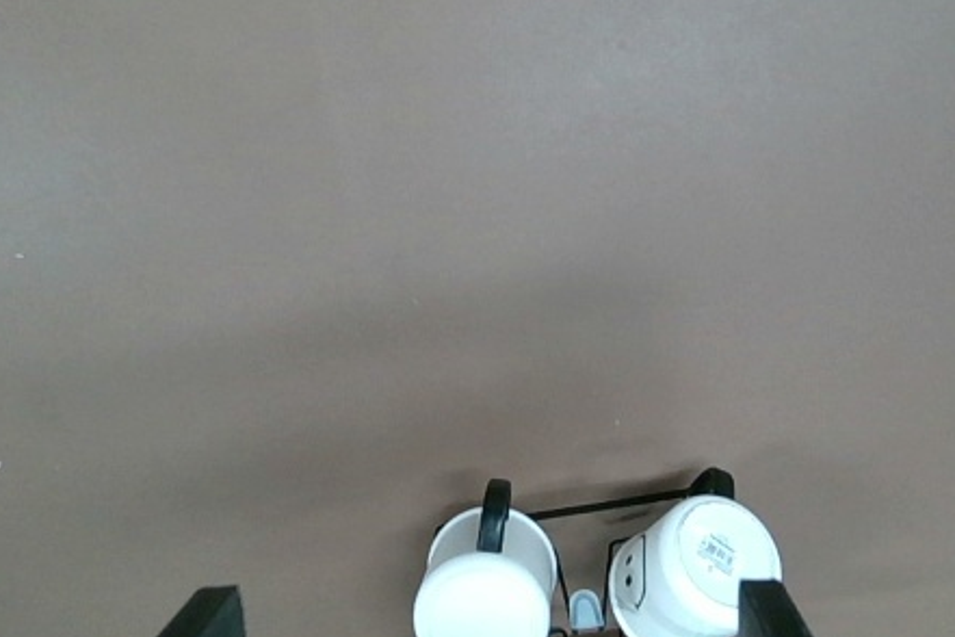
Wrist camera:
Let me know the depth of the mug rack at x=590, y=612. Tell me briefly.
Answer:
54.4 centimetres from the camera.
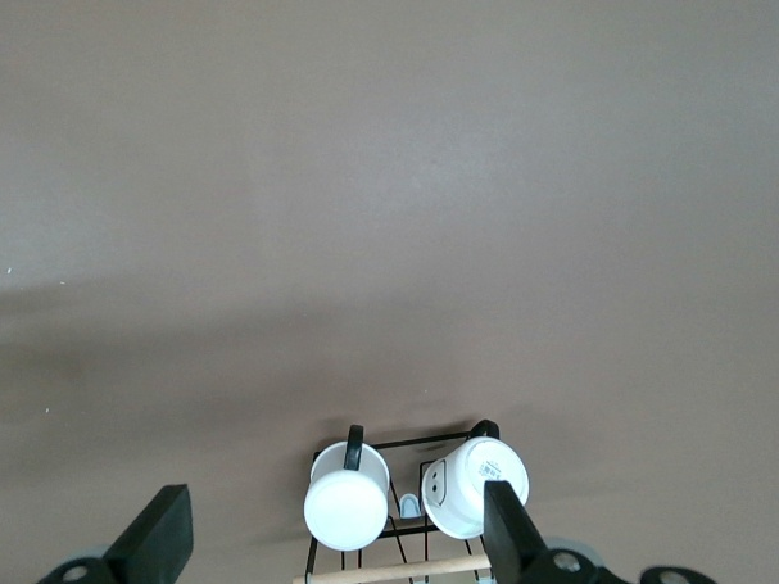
Let me know the depth of the mug rack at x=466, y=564. Tell me briefly.
Answer:
49.7 centimetres from the camera.
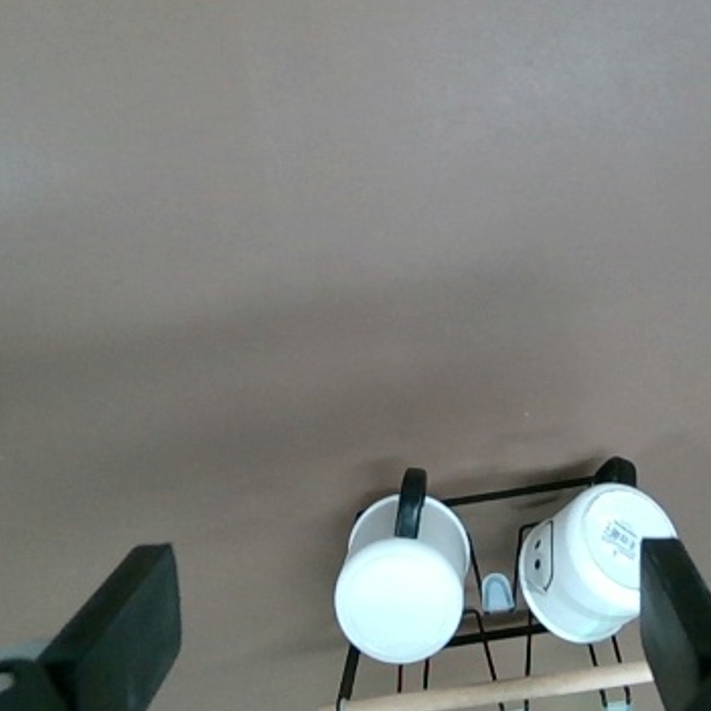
Let me know the depth of the mug rack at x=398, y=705. Tell me briefly.
Answer:
51.2 centimetres from the camera.
